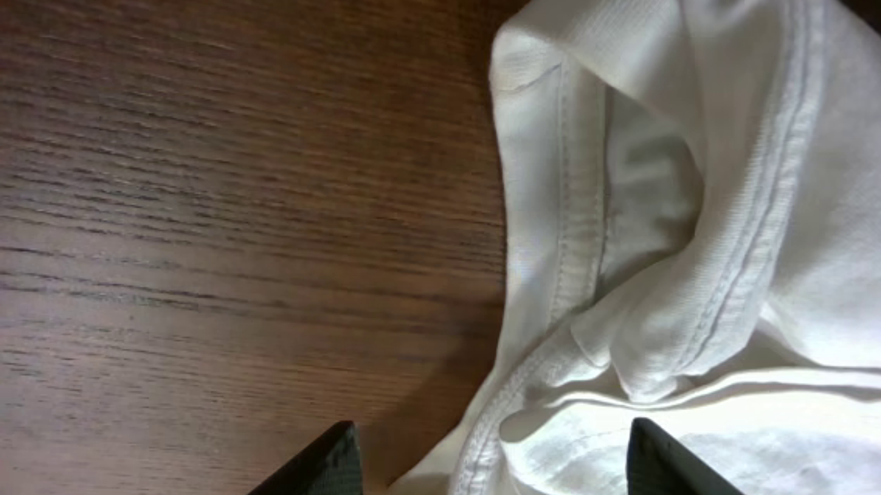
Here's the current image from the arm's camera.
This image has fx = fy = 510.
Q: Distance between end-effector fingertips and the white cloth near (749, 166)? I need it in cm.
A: 6.7
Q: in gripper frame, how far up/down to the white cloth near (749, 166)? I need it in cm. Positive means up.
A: 5.1
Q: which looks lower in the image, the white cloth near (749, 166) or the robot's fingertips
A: the robot's fingertips
